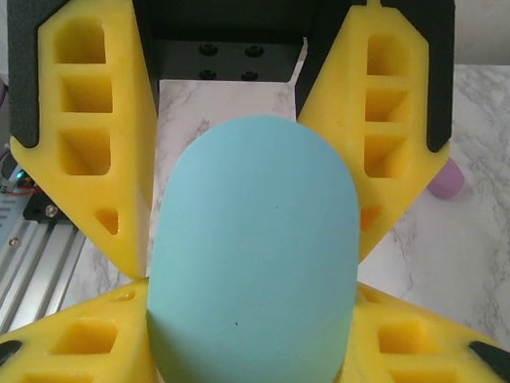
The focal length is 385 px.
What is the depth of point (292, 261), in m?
0.073
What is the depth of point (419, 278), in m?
0.397
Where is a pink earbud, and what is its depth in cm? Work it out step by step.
Position in the image: (446, 178)
Opposite edges: (436, 197), (458, 168)
Apparent size = √((458 − 436)² + (197 − 168)²) = 36 px
Physical size ≈ 4.5 cm
Distance = focal length × physical size / apparent size = 385 × 4.5 / 36 = 48.1 cm
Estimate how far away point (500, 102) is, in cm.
59.7
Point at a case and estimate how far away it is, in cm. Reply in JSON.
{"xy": [254, 229], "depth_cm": 7.4}
